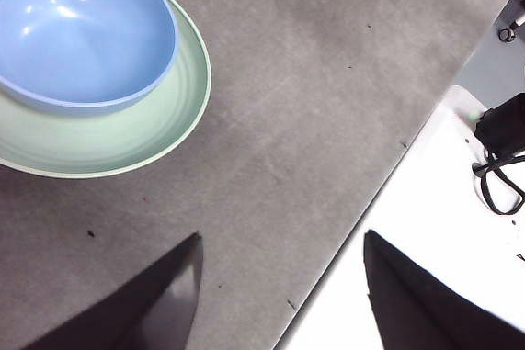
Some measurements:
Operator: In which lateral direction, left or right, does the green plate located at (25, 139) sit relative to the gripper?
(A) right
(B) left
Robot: (B) left
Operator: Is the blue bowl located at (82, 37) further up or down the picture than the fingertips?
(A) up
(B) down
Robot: (A) up
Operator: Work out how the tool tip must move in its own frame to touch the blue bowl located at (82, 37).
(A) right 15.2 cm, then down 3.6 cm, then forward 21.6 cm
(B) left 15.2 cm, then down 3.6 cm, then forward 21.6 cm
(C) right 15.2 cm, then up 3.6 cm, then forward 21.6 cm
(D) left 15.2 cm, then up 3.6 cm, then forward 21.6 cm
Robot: (D) left 15.2 cm, then up 3.6 cm, then forward 21.6 cm
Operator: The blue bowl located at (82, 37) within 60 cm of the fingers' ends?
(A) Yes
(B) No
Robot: (A) Yes
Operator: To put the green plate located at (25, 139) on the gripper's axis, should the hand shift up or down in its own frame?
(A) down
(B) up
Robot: (A) down
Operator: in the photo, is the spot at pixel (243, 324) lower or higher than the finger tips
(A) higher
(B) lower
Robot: (B) lower
